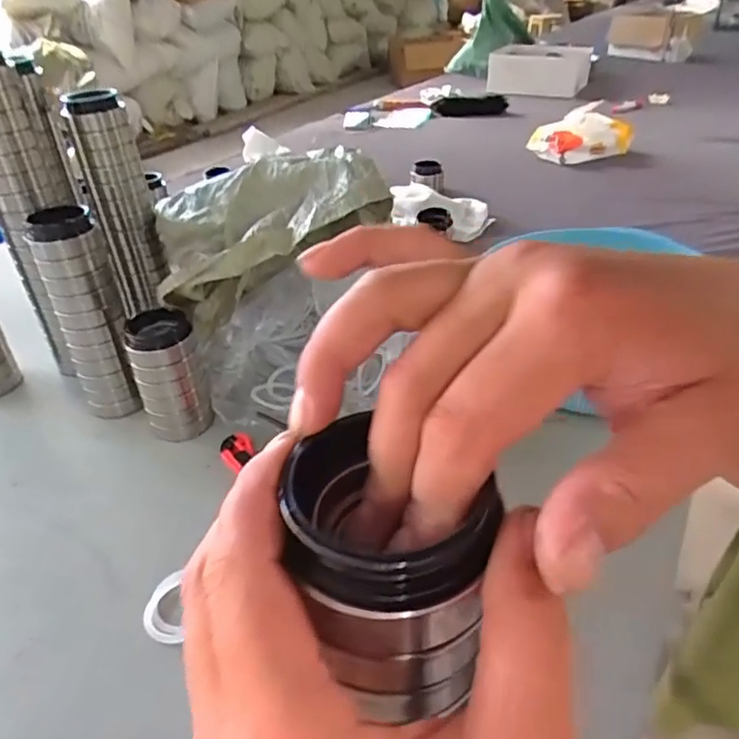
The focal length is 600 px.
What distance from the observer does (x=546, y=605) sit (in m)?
0.15

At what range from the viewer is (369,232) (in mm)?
206

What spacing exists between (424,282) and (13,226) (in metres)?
0.64

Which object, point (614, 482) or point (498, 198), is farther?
point (498, 198)

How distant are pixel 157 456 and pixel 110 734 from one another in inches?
10.60

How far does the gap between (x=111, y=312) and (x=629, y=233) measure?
627mm

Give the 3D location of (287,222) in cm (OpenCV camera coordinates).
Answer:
(-9.0, -16.1, 65.6)

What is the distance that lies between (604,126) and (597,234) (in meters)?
0.78

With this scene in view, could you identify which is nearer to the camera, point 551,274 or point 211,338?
point 551,274

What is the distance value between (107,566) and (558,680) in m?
0.46

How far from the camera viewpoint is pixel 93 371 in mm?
652

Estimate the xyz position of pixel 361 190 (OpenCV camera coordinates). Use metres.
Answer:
(-0.008, -0.184, 0.612)

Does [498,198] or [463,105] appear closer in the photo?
[498,198]

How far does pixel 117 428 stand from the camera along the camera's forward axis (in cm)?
67.0

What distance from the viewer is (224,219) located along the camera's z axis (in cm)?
69.5

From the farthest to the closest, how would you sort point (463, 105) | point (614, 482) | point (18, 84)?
point (463, 105), point (18, 84), point (614, 482)

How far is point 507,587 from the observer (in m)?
0.15

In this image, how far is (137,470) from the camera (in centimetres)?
60.2

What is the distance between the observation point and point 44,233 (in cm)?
57.2

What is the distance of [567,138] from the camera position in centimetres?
135.6

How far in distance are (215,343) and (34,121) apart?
0.31 m

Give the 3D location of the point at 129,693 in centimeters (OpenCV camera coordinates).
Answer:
(-17.4, 23.4, 43.1)

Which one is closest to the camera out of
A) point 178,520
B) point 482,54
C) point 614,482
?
point 614,482
